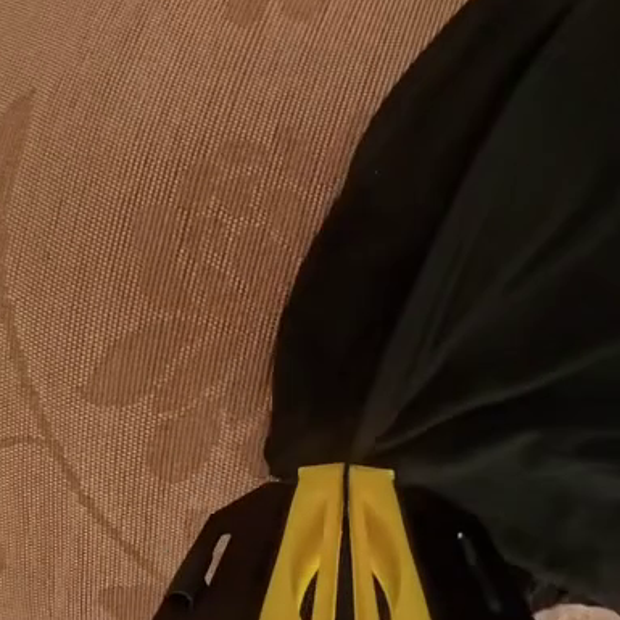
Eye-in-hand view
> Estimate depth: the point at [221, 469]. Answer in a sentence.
Along the camera's viewing axis, the point at [221, 469] is 190 millimetres out.
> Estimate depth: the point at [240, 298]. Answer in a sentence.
Along the camera's viewing axis, the point at [240, 298] is 195 millimetres out.
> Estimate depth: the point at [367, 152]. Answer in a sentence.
Along the camera's viewing axis, the point at [367, 152] is 203 millimetres out.
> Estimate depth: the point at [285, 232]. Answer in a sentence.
Along the camera's viewing axis, the point at [285, 232] is 198 millimetres out.
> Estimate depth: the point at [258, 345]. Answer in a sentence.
Along the camera's viewing axis, the point at [258, 345] is 195 millimetres out.
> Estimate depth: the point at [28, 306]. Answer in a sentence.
Along the camera's viewing axis, the point at [28, 306] is 187 millimetres out.
